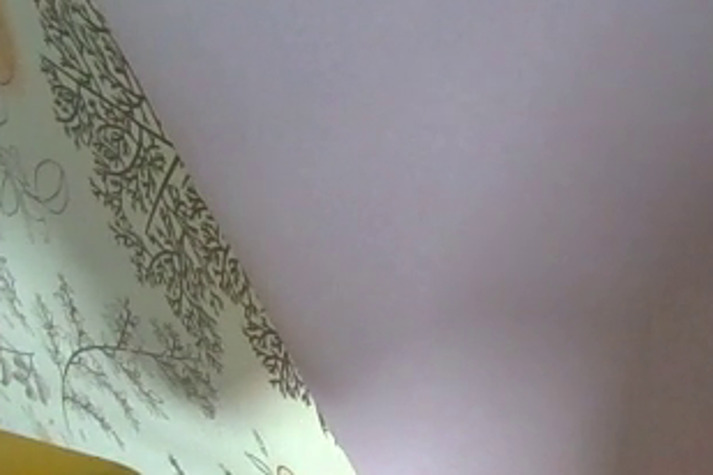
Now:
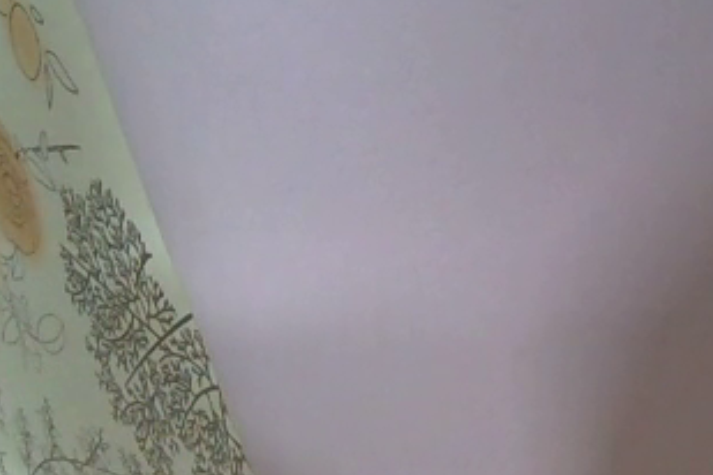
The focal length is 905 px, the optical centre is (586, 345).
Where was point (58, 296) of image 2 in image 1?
[50, 131]
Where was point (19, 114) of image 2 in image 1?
out of view
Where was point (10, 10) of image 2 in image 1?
out of view
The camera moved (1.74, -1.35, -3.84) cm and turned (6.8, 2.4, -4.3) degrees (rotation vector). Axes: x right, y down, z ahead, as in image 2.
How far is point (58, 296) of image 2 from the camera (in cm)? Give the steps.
Match in image 1: (50, 131)
Lens distortion: small
Without the rotation = (50, 131) rotated by (-6.8, -2.4, 4.3) degrees = (25, 197)
Disparity in y = 197 − 296 = -99 px
Pixels from centre = 197 − 345 = -148 px
Depth = (focal length × move down − pixels from centre × move ahead) / disparity = (905 × (-1.35) − (-148) × (-3.84)) / (-99) = (-1221.75 − 568.32) / (-99) = -1790.07 / (-99) = 18.1 cm
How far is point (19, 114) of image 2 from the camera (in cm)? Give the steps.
Match in image 1: out of view, so can't triangulate
Depth by eye ≈ 15.8 cm
